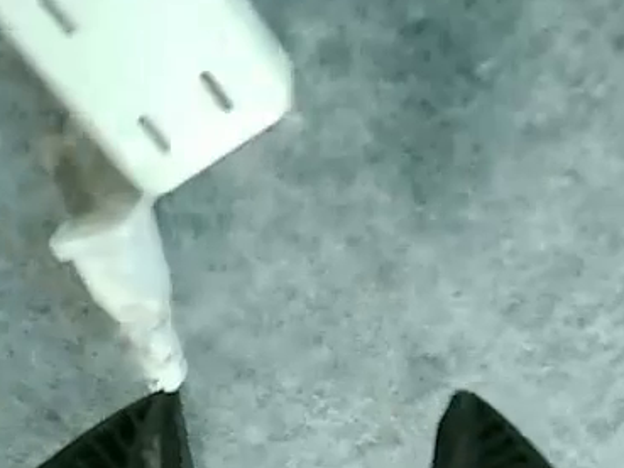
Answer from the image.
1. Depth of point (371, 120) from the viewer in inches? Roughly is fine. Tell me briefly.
The range from the camera to point (371, 120) is 5 inches.
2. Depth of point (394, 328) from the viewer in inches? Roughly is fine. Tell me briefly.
The range from the camera to point (394, 328) is 6 inches.
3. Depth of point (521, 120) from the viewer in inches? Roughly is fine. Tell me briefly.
The range from the camera to point (521, 120) is 5 inches.
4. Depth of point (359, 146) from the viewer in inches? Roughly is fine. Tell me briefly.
The range from the camera to point (359, 146) is 5 inches.
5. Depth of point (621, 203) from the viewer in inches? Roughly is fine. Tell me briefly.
The range from the camera to point (621, 203) is 6 inches.
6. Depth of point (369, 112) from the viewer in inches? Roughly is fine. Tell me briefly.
The range from the camera to point (369, 112) is 5 inches.
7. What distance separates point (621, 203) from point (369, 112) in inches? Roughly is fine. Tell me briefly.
Straight-line distance, point (621, 203) to point (369, 112): 2 inches.
